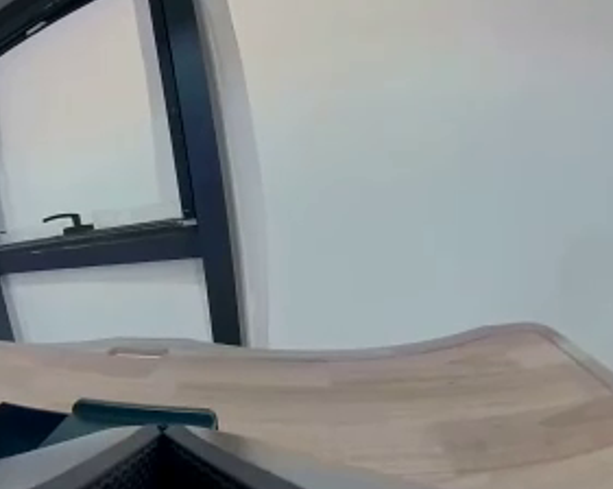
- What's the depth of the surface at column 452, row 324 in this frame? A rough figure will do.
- Maybe 87 cm.
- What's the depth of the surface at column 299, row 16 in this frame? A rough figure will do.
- Maybe 74 cm.
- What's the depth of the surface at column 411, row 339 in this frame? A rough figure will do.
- Maybe 87 cm.
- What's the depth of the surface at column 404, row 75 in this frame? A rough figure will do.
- Maybe 77 cm.
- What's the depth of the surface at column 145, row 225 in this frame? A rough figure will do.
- Maybe 78 cm.
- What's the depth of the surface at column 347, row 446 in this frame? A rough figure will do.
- Maybe 30 cm.
